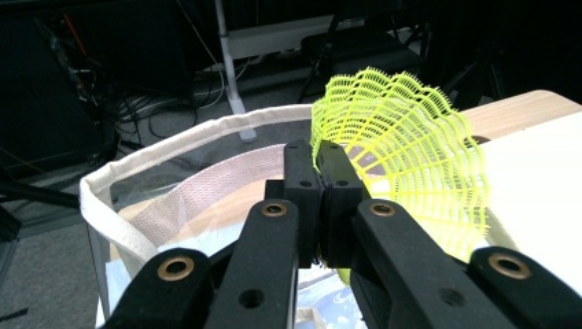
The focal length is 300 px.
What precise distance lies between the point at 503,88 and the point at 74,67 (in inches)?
78.63

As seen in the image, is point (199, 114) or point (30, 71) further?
point (199, 114)

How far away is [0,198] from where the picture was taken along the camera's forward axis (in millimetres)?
1201

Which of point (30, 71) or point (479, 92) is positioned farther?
point (479, 92)

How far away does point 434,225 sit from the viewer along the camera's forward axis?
152 millimetres

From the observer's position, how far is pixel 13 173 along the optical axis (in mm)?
1313

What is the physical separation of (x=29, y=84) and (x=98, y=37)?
1.532 feet

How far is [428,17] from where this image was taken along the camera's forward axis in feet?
3.604

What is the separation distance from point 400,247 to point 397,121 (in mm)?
113

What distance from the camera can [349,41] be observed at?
48.26 inches

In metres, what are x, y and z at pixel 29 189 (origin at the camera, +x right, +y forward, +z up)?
(-0.937, 1.057, -0.090)

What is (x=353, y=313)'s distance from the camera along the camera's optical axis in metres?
0.274

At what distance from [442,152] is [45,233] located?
4.764ft

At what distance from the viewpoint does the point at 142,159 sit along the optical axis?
0.528ft

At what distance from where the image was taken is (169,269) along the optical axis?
60 millimetres

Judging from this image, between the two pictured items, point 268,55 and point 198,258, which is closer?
point 198,258

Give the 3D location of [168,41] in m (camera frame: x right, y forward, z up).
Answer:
(-0.576, 1.386, 0.576)

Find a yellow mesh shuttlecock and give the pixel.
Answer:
[404, 165]
